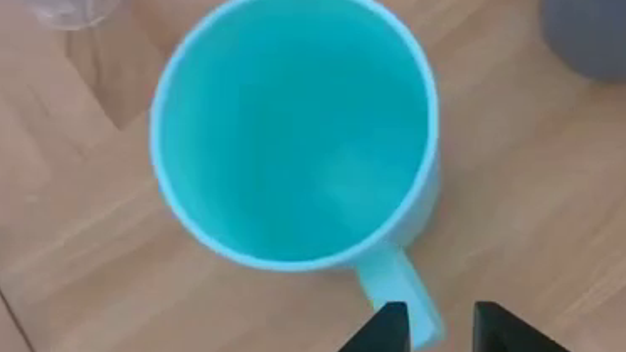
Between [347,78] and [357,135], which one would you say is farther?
[357,135]

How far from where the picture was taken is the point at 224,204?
0.633 feet

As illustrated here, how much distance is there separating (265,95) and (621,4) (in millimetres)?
124

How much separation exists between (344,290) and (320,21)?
0.12 meters

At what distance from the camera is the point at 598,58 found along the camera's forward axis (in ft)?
0.68

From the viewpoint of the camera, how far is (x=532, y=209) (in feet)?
0.73

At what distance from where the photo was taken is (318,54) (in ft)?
0.65

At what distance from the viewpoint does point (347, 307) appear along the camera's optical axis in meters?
0.24

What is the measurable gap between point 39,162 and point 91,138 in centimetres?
3.4

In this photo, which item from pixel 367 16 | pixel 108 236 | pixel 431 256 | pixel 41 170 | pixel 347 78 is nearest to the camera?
pixel 367 16

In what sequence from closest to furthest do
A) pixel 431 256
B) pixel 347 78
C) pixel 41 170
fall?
1. pixel 347 78
2. pixel 431 256
3. pixel 41 170

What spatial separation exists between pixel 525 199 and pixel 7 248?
245 millimetres

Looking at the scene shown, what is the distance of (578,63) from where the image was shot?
21.9 cm

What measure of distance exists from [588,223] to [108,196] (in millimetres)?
220

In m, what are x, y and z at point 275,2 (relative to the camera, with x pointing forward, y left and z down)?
(0.173, 0.010, -0.052)

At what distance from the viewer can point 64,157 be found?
0.34m

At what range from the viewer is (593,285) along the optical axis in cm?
21.0

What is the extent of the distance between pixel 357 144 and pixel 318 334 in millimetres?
85

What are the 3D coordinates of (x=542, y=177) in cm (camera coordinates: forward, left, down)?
(22.4, -9.8, 0.0)

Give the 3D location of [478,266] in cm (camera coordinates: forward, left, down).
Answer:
(22.4, -7.1, 3.9)

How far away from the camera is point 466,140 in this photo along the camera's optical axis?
23.5 cm

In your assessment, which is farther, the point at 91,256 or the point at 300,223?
the point at 91,256

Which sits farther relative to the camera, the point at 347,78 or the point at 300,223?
the point at 300,223
